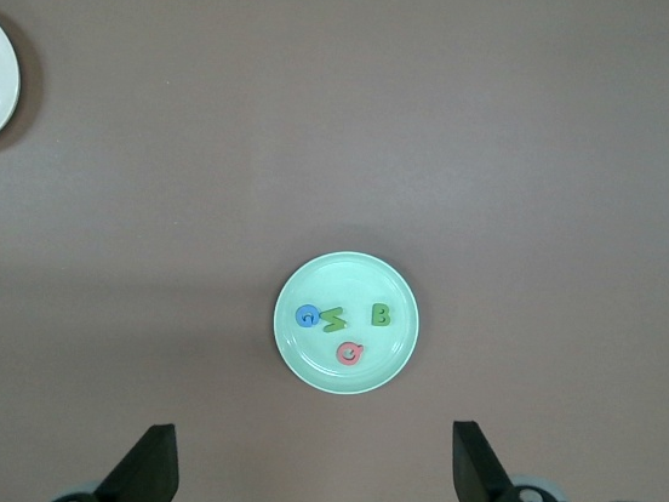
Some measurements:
> Distance from camera to point (438, 13): does it exceed 0.3 meters? Return a boolean.
True
> What is the true 3D distance from point (438, 13) to point (155, 7)?
The distance is about 0.382 meters.
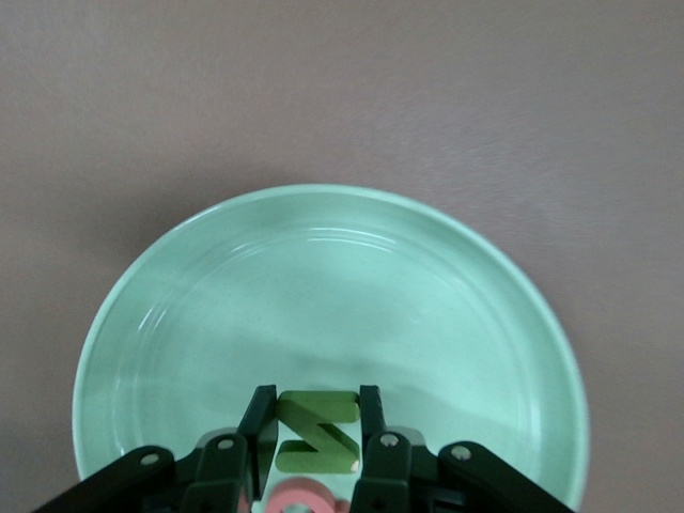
> Distance from camera to point (467, 465): does it exceed 0.04 meters? Return a boolean.
True
> What is the true 3D distance from point (467, 465) to point (521, 235)?
The distance is about 0.099 meters.
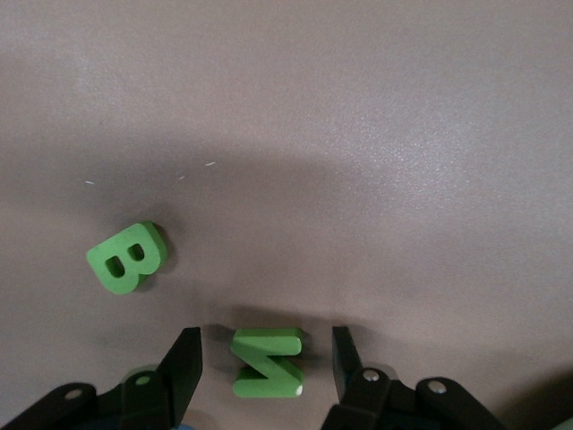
> Distance from camera to point (139, 400): does it exceed 0.044 meters? Return a boolean.
True
> What is the true 3D distance from point (534, 30) to point (520, 359)?
The distance is about 0.141 meters.
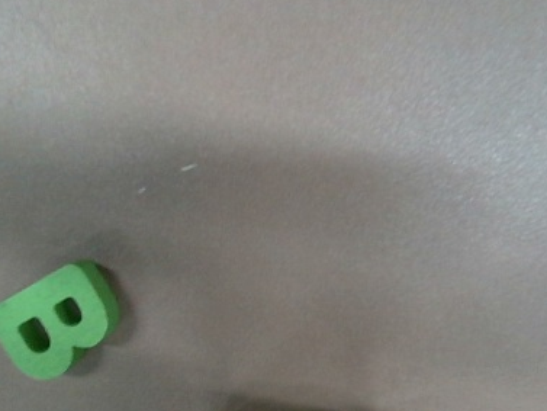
> Distance from camera to point (173, 405): does it exceed 0.08 meters? Return a boolean.
True
> What is the true 3D distance from point (524, 10) to point (357, 279)?
The distance is about 0.081 meters.
